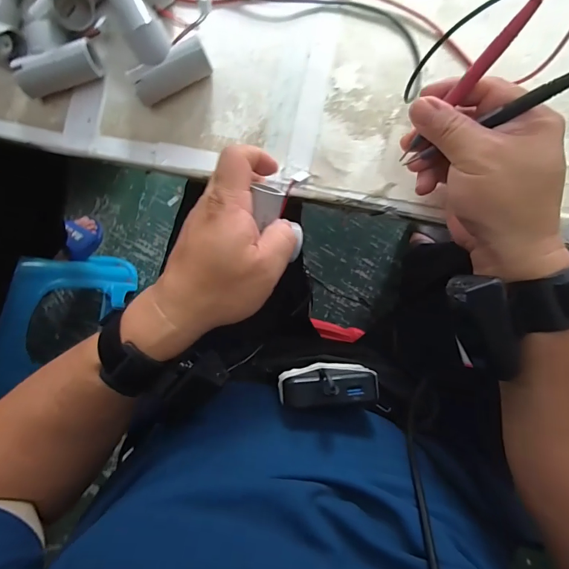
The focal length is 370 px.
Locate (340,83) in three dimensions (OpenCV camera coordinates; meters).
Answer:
(0.050, -0.185, 0.329)

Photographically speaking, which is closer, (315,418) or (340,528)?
(340,528)

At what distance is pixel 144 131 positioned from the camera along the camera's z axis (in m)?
0.344

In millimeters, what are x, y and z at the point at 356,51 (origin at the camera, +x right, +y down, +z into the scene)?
(65, -214, 328)

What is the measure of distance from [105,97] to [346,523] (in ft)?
1.340

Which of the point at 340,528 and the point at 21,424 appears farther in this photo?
the point at 21,424

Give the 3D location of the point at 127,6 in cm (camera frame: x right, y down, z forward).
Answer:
(-14.6, -25.8, 31.7)

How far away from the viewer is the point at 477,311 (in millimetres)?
242

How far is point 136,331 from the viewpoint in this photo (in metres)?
0.262

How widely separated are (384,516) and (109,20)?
1.547 ft

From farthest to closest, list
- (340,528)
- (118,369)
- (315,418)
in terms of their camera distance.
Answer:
(315,418) > (118,369) > (340,528)

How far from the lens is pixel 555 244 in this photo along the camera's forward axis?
0.806 ft

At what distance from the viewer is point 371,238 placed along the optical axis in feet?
3.503

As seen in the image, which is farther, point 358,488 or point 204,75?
point 204,75

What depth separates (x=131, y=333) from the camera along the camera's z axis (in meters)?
0.261

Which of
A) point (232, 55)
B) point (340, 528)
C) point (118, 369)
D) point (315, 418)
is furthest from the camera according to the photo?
point (232, 55)

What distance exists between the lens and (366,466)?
274 mm

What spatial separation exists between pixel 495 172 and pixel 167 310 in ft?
0.766

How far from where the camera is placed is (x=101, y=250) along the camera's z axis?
3.594ft

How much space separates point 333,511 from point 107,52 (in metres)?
0.439

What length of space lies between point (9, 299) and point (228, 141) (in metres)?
0.590

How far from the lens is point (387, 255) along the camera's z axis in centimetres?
106.3

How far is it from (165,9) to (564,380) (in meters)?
0.442
